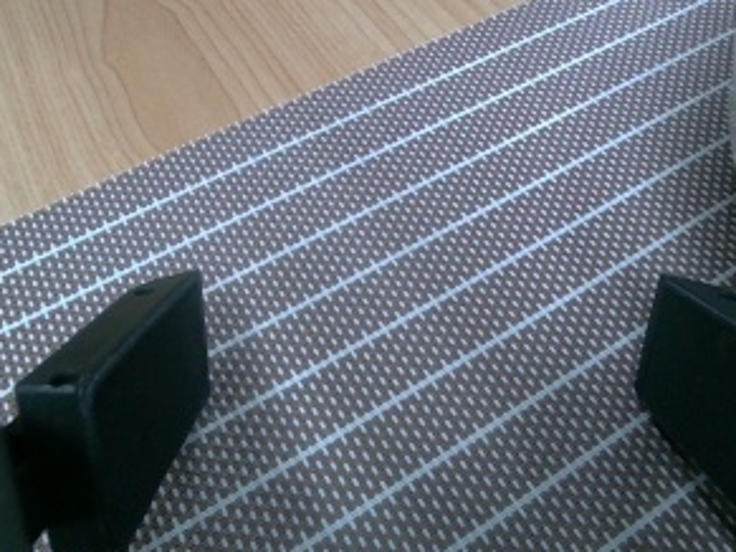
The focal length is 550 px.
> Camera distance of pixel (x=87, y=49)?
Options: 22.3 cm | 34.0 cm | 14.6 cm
14.6 cm
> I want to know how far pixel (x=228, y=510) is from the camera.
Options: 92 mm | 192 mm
92 mm
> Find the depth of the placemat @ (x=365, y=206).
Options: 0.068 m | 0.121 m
0.121 m
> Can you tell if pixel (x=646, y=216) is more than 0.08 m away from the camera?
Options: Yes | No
Yes
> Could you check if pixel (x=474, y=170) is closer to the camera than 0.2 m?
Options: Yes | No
Yes
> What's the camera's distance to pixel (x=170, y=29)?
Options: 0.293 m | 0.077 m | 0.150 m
0.150 m
